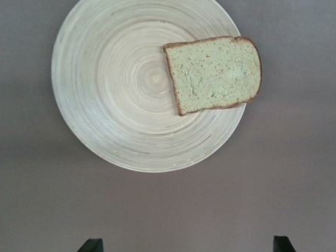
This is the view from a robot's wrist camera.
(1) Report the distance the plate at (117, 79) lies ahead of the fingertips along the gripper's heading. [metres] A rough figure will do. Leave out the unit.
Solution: 0.31
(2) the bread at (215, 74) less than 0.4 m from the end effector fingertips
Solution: yes
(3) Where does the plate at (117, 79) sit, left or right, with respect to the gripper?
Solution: left
